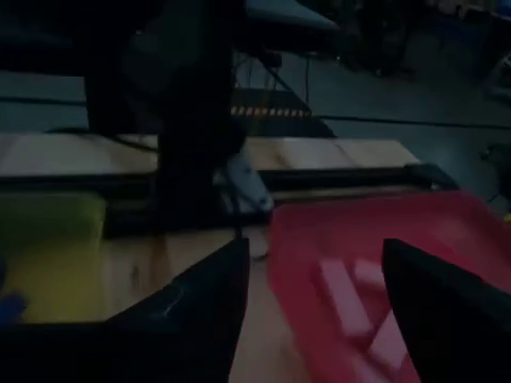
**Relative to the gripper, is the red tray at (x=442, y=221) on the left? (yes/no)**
No.

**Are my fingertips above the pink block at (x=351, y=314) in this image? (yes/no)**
Yes.

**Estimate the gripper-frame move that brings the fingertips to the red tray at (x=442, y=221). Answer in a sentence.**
The hand-frame displacement from the fingertips to the red tray at (x=442, y=221) is 0.175 meters right, 0.120 meters down and 0.276 meters forward.

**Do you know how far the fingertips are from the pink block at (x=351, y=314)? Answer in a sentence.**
The distance separating the pink block at (x=351, y=314) from the fingertips is 0.194 meters.

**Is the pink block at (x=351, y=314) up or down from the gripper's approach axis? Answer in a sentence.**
To aim directly at the pink block at (x=351, y=314), the end effector must shift, in its own frame, down.

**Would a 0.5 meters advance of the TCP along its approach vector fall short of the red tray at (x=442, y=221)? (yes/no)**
No.

